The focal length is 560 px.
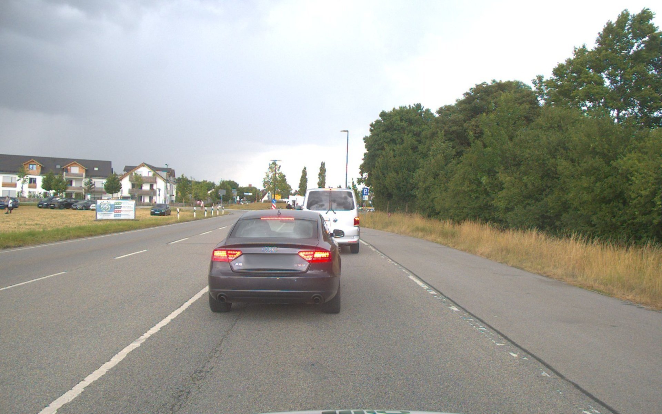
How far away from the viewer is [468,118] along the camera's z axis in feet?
174

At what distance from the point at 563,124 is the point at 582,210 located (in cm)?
711

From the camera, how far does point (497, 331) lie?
6908 millimetres

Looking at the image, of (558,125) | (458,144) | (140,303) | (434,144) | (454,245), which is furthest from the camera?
(458,144)

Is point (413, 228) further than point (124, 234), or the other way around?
point (413, 228)

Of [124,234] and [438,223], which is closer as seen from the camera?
[124,234]

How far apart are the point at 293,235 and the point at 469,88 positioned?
47911mm

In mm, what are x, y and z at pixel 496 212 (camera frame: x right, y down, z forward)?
(8320, 414, 28905)

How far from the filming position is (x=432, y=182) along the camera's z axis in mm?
41641

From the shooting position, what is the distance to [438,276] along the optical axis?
12.3 meters

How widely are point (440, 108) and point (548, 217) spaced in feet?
91.9

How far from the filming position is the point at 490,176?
32117mm

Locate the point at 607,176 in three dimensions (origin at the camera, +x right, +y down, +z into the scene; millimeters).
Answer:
(10235, -982, 21057)

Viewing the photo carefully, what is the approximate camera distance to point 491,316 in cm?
782

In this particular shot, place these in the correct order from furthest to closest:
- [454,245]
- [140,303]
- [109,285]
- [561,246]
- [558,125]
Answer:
[558,125] > [454,245] > [561,246] > [109,285] > [140,303]

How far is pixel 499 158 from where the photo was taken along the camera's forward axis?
29.8 metres

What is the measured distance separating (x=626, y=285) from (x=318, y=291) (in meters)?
8.00

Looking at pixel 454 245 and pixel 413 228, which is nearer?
pixel 454 245

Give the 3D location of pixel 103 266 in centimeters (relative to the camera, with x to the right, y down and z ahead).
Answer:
(-557, 143, 1329)

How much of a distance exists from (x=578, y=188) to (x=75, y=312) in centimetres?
1840

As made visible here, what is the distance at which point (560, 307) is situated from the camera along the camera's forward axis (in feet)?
29.5

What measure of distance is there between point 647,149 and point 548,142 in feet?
26.5

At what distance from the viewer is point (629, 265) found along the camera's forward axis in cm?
1326
